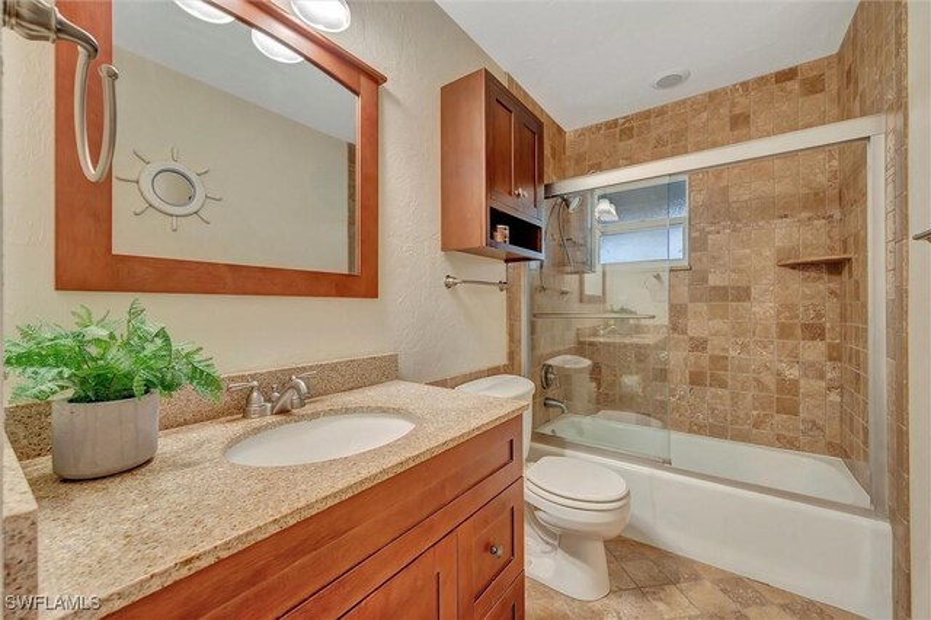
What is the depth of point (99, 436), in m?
0.611
